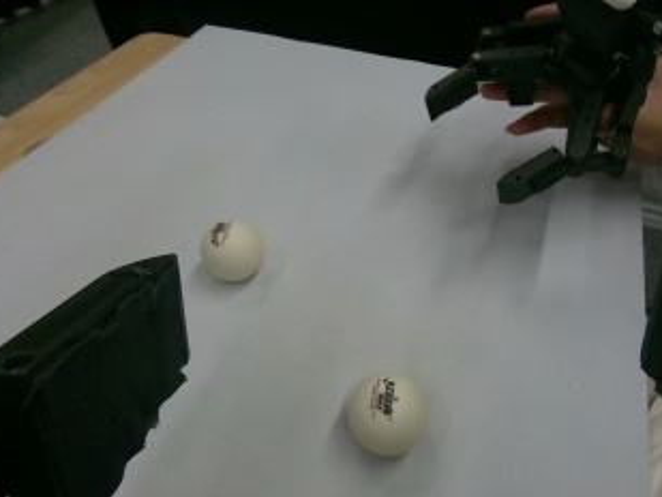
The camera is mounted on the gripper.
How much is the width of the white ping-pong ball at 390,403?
3.8 cm
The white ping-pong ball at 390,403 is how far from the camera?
21.4 cm
